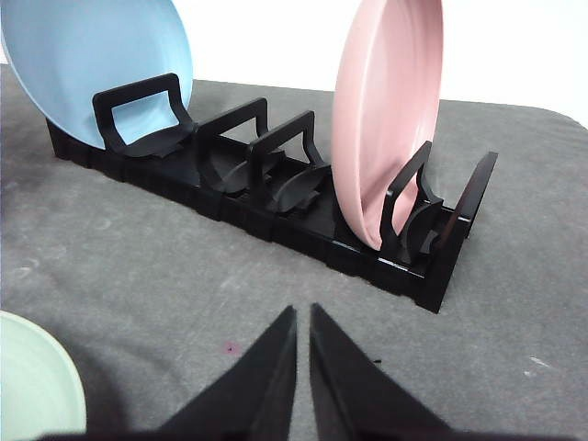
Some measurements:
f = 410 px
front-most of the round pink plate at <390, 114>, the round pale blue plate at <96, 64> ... The round pink plate
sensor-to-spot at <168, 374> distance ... 23.5 cm
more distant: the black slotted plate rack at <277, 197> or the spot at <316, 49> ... The spot at <316, 49>
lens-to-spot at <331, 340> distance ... 10.1 cm
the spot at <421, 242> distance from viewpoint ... 33.0 cm
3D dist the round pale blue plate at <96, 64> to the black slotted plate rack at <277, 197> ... 23.7 cm
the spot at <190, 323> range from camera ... 26.5 cm
